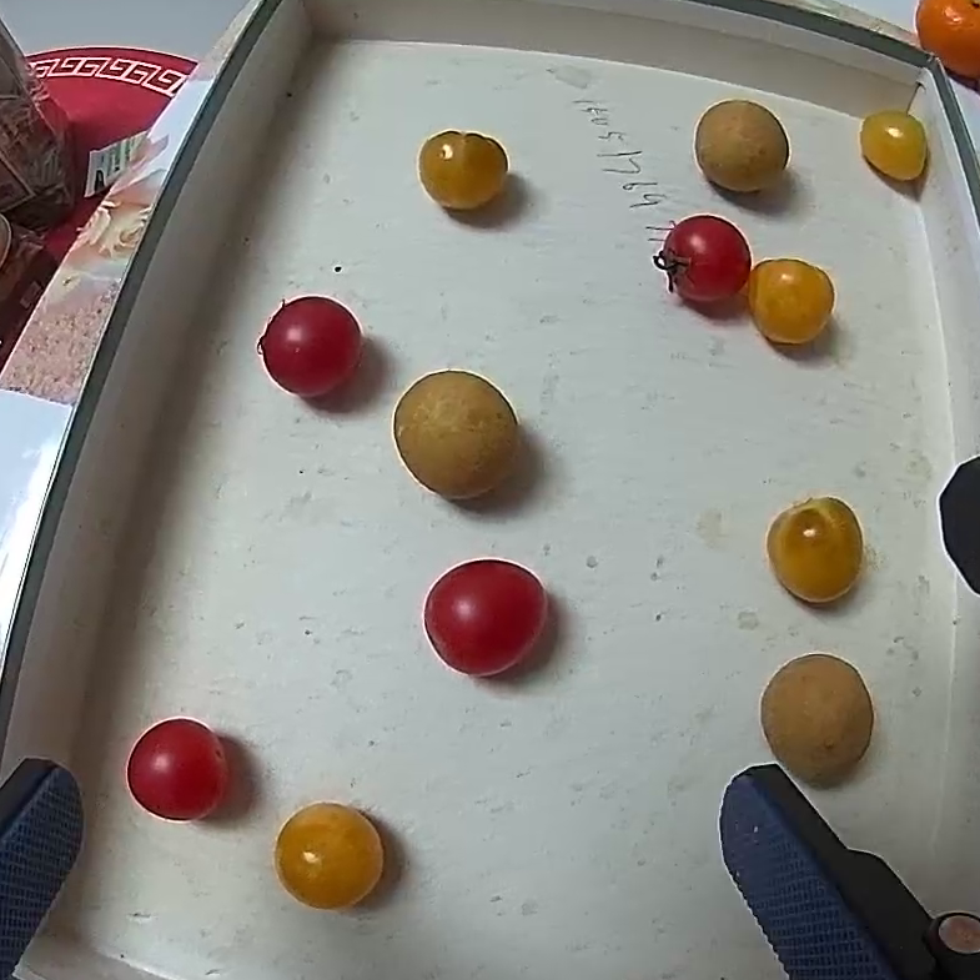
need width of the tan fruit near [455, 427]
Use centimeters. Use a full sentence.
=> The width across the tan fruit near [455, 427] works out to 2.4 cm.
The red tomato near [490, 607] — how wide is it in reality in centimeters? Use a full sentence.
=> For the red tomato near [490, 607], the width is 2.3 cm.
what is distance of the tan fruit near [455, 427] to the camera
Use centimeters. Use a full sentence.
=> From where the picture was taken, the tan fruit near [455, 427] is about 15.1 cm away.
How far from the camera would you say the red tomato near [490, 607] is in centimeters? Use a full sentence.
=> Looking through the camera, the red tomato near [490, 607] is about 14.4 cm away.
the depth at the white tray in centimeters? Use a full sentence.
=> In camera coordinates, the white tray has a depth of 14.2 cm.
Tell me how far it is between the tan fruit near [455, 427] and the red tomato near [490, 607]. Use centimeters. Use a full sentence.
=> A string stretched from the tan fruit near [455, 427] to the red tomato near [490, 607] would measure 3.6 cm.
